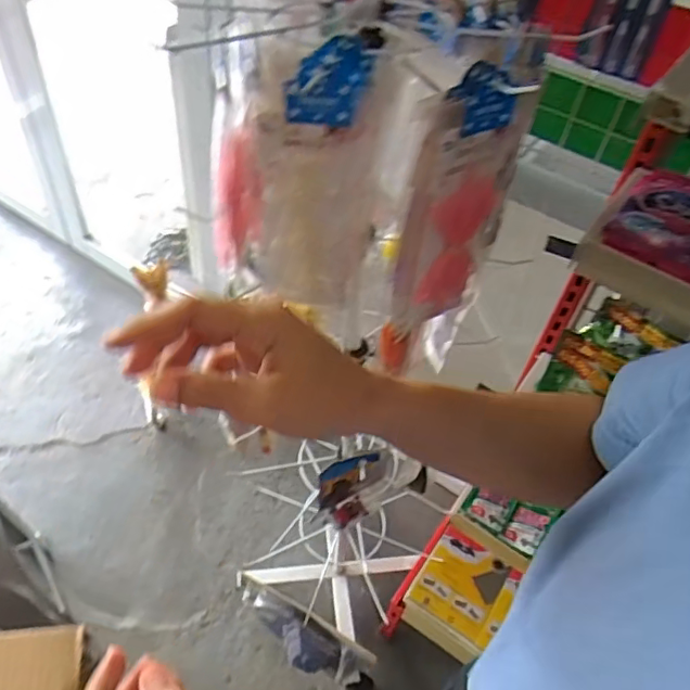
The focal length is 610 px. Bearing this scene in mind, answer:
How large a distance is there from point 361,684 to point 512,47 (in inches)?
48.90

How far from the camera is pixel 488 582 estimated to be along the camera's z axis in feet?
4.033

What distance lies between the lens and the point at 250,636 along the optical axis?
4.353ft

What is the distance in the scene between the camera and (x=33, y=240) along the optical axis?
2220 mm

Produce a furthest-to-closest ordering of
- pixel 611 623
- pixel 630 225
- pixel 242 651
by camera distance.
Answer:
pixel 242 651 > pixel 630 225 > pixel 611 623

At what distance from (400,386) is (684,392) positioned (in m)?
0.145

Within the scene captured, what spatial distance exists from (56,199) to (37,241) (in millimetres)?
215

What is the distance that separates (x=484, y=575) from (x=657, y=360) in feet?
3.139

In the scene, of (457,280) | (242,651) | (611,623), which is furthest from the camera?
(242,651)

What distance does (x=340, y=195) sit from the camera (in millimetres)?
493

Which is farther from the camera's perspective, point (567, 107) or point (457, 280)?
point (567, 107)

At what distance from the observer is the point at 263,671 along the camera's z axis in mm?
1298

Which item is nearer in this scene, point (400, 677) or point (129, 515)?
point (400, 677)

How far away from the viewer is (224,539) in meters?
1.471

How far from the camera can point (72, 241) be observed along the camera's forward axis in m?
2.091

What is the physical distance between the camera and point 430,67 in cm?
58.3

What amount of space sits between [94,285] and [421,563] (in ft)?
4.831

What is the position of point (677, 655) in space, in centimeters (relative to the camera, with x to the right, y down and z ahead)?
(13.5, 12.6, 24.7)

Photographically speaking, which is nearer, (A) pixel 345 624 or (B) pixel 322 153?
(B) pixel 322 153

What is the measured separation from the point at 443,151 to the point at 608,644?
13.03 inches

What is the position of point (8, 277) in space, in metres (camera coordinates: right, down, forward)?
(-1.114, -0.224, 2.015)

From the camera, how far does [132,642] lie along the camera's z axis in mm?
1307

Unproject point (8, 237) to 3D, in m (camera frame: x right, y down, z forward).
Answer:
(-1.228, -0.393, 2.221)
